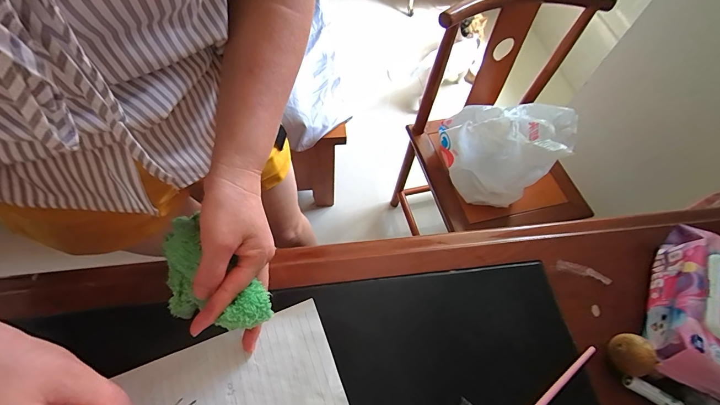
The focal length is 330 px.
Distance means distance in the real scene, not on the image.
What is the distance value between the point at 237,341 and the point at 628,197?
1356 millimetres

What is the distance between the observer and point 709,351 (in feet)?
0.971

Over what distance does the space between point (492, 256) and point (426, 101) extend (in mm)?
558

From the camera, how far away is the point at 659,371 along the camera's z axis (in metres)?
0.315

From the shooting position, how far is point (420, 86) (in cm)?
159.4

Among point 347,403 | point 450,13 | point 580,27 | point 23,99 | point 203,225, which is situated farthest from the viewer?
point 580,27

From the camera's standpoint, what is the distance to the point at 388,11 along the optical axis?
2.101 meters

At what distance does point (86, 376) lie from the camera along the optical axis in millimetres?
229

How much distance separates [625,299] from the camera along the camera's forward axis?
370 millimetres

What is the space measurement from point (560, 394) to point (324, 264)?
26.3 cm

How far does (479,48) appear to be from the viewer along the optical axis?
1470 millimetres

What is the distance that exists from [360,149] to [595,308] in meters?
1.394

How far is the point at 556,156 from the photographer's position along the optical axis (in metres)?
0.676

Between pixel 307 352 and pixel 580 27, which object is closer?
pixel 307 352

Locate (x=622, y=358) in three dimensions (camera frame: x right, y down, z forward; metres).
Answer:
(0.252, 0.150, 0.319)

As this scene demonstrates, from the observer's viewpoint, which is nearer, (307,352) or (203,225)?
(203,225)

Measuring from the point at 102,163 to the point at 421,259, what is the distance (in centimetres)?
33.3

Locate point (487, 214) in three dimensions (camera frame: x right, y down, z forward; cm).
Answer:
(31.4, 2.9, 81.6)

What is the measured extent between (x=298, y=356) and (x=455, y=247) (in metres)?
0.207

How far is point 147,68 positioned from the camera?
0.258m

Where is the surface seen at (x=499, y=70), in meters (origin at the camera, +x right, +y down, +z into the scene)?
(0.344, -0.323, 0.815)

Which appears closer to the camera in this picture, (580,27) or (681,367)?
(681,367)

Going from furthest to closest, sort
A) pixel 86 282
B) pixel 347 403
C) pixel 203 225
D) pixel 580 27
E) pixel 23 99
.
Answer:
pixel 580 27, pixel 86 282, pixel 347 403, pixel 203 225, pixel 23 99
